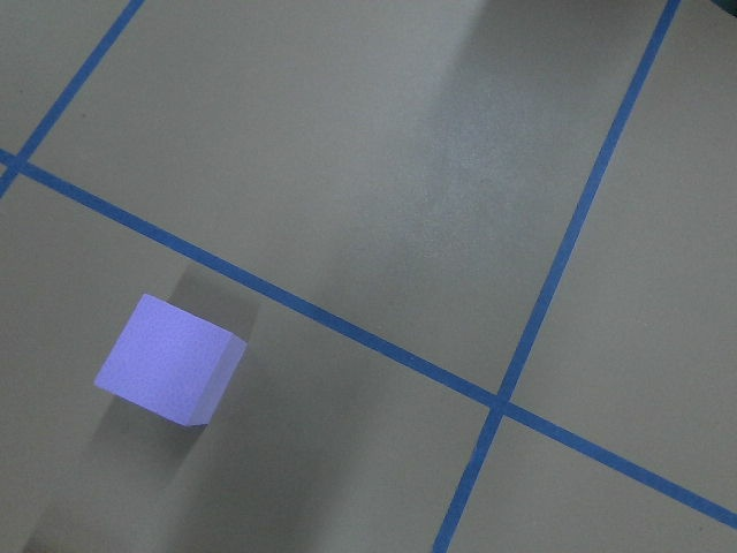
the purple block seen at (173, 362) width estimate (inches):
3.0
